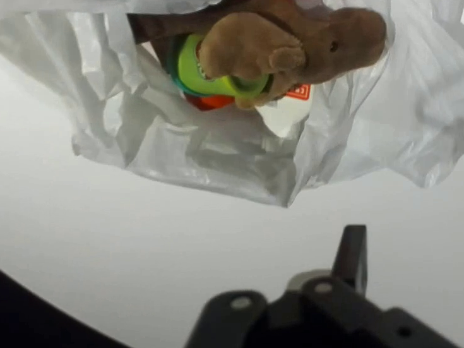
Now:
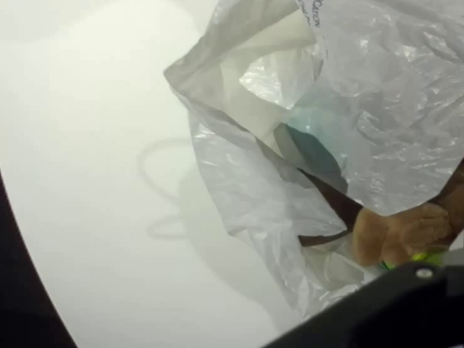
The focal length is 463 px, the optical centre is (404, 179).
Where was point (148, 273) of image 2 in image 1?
[4, 127]
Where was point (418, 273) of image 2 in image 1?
on the gripper
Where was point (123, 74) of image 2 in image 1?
out of view
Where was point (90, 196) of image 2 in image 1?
out of view
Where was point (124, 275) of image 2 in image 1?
out of view
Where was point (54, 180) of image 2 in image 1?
out of view
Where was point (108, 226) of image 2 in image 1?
out of view
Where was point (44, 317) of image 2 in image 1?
out of view
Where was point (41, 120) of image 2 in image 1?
out of view
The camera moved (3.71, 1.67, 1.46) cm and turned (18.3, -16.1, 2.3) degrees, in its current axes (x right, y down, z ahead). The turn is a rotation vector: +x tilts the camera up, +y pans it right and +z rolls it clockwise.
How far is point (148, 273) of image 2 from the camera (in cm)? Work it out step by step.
In image 1: (4, 127)
Lens distortion: small
Corrected for the turn = (4, 127) rotated by (-18.3, 16.1, -2.3) degrees = (187, 285)
Parallax in x = 187 - 148 = 39 px
Pixels from centre = 187 - 404 = -217 px
Depth = (focal length · move right - pixels from centre · move ahead) / parallax = (463 · 3.71 - (-217) · 1.46) / 39 = (1717.73 - (-316.82)) / 39 = 2034.55 / 39 = 52.2 cm
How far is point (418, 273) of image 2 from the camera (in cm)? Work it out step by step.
In image 1: it moves with the camera, so can't triangulate
Estimated depth ≈ 11.9 cm
